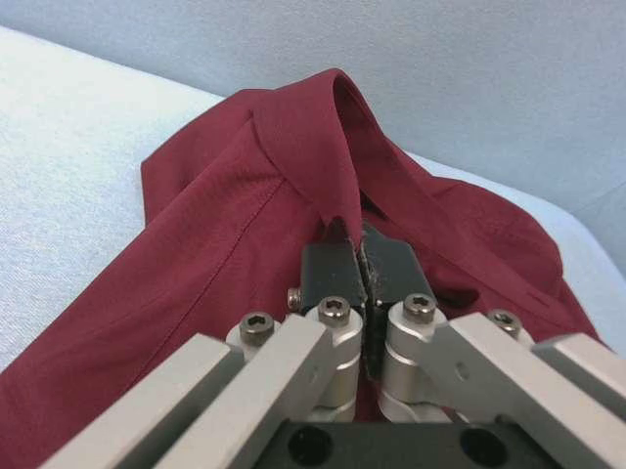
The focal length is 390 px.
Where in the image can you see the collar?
(313, 147)

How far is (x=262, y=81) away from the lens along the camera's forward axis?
35.9 cm
